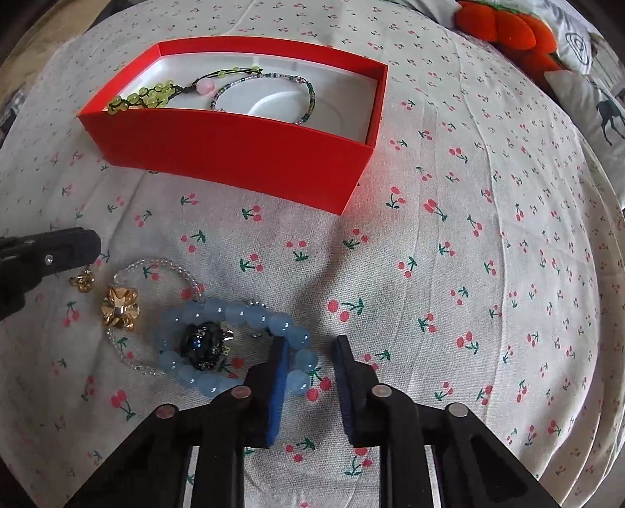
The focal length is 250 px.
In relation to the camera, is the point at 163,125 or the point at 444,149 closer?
the point at 163,125

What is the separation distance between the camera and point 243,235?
11.7 centimetres

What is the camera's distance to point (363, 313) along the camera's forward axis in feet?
0.36

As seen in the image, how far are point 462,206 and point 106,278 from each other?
0.22m

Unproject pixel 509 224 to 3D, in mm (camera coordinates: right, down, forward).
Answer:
(148, -27, 147)

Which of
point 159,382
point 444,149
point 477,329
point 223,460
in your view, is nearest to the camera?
point 223,460

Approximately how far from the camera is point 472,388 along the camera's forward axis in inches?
4.04

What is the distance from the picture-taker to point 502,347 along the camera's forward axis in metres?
0.11

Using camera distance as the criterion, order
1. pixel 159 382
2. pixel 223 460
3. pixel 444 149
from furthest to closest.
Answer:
pixel 444 149
pixel 159 382
pixel 223 460

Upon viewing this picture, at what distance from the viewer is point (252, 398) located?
2.66 inches

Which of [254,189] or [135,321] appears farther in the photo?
[254,189]

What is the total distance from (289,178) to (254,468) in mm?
132

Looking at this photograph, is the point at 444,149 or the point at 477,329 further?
the point at 444,149

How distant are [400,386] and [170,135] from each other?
162 millimetres

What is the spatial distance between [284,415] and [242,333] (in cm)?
4.0

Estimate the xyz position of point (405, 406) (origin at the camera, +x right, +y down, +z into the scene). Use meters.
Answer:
(0.028, 0.045, 0.061)

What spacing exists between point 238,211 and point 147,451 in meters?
0.11

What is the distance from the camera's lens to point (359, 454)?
0.08 metres

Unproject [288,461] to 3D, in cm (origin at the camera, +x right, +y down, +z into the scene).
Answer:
(-1.1, 8.7, 8.0)

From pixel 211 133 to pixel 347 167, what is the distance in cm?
6.0

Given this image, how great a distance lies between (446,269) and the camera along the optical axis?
0.405 ft

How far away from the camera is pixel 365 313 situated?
4.35 inches

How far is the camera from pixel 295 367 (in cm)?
9.7
